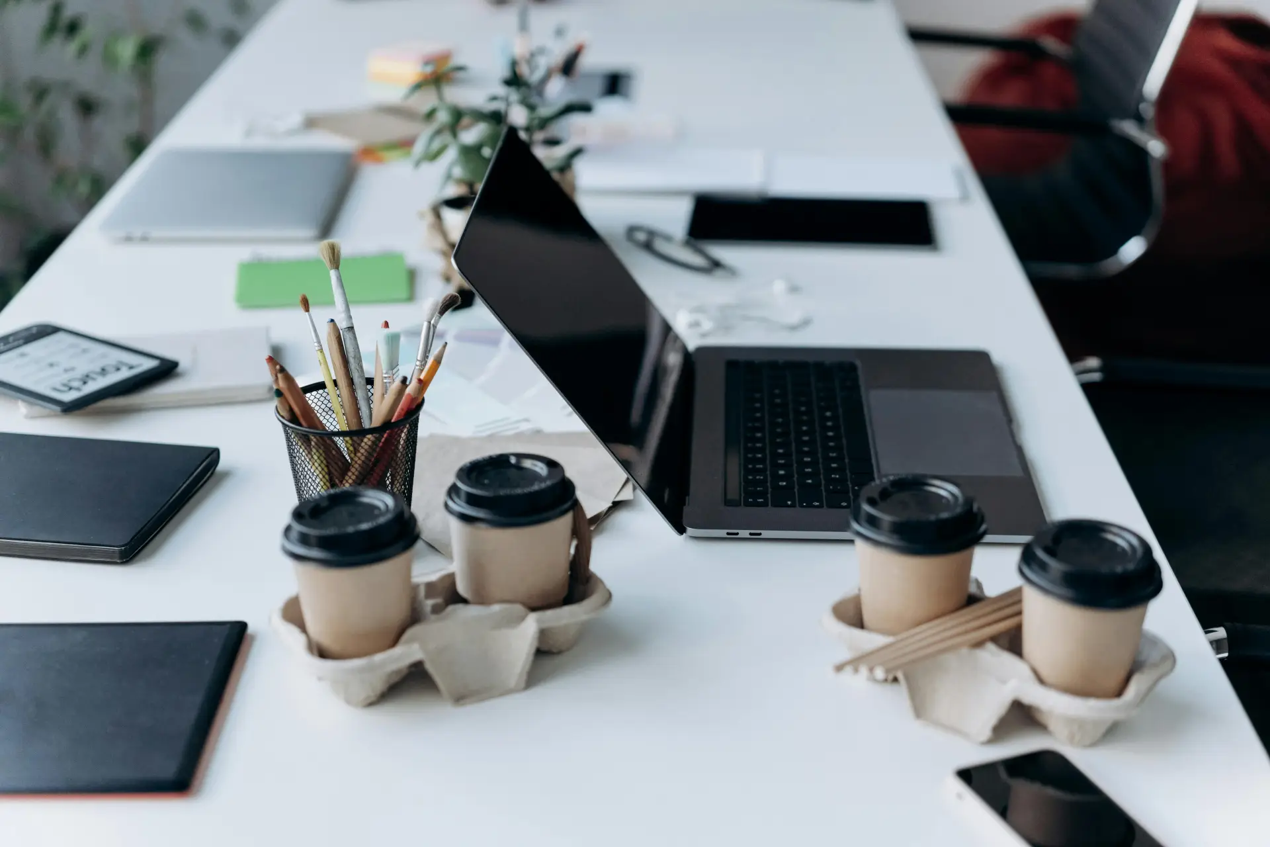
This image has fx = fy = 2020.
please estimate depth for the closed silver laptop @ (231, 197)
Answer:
1.90 metres
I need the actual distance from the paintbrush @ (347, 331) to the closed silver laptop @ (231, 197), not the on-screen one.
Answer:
0.63 metres
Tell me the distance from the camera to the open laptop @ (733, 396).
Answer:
1.52 metres
